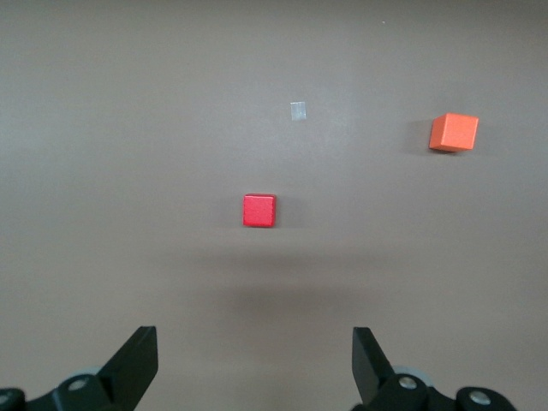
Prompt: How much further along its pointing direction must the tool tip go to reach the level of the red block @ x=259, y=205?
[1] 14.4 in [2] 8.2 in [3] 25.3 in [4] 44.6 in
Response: [1] 14.4 in

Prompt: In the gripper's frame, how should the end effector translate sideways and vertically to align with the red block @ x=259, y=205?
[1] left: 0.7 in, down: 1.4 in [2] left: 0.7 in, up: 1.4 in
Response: [2] left: 0.7 in, up: 1.4 in

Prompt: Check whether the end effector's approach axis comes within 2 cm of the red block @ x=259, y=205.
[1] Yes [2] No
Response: [2] No

